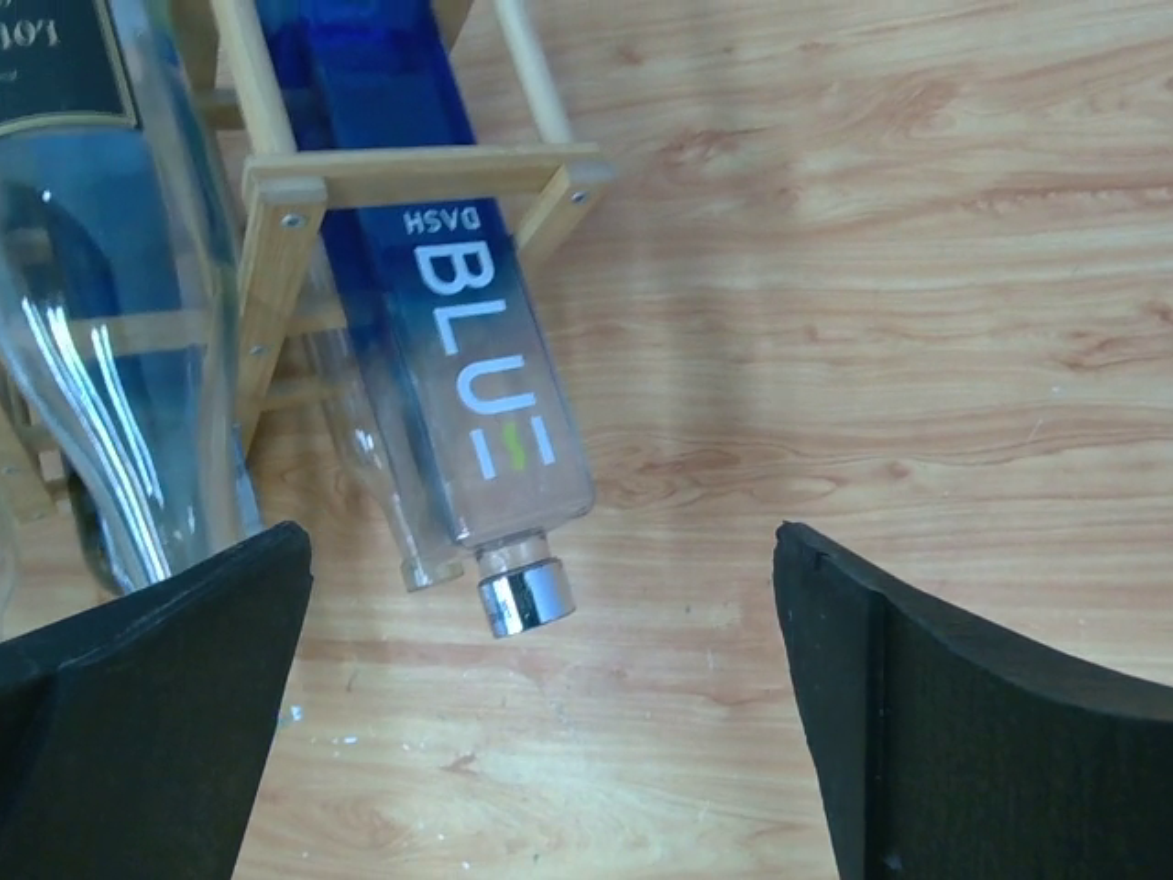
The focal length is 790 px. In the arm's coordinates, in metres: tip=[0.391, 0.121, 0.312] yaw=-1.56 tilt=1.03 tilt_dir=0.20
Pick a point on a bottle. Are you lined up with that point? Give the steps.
Bottle: pixel (74, 164)
Where the gripper would land, going straight down: (724, 539)
Gap right in the picture: about -0.159 m
Gap up in the picture: about 0.111 m
Picture right, in the arm's axes = (cos(yaw), sin(yaw)) = (cos(-1.56), sin(-1.56)) = (0.011, -1.000)
Picture up, in the arm's axes = (-sin(yaw), cos(yaw)) = (1.000, 0.011)
Move = gap right * picture right + gap up * picture up = -0.159 * (0.011, -1.000) + 0.111 * (1.000, 0.011) = (0.109, 0.160) m
Target = tip + move = (0.391, 0.121) + (0.109, 0.160) = (0.500, 0.281) m
Distance to move = sqrt(0.109^2 + 0.160^2) = 0.194 m
Lined up (within 0.02 m)? 0.194 >= 0.02, so no
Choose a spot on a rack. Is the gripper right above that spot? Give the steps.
Rack: pixel (295, 182)
Where the gripper would land, going straight down: (724, 539)
Gap right in the picture: about -0.096 m
Gap up in the picture: about 0.106 m
Picture right, in the arm's axes = (cos(yaw), sin(yaw)) = (cos(-1.56), sin(-1.56)) = (0.011, -1.000)
Picture up, in the arm's axes = (-sin(yaw), cos(yaw)) = (1.000, 0.011)
Move = gap right * picture right + gap up * picture up = -0.096 * (0.011, -1.000) + 0.106 * (1.000, 0.011) = (0.105, 0.097) m
Target = tip + move = (0.391, 0.121) + (0.105, 0.097) = (0.496, 0.218) m
Distance to move = sqrt(0.105^2 + 0.097^2) = 0.143 m
Lined up (within 0.02 m)? 0.143 >= 0.02, so no
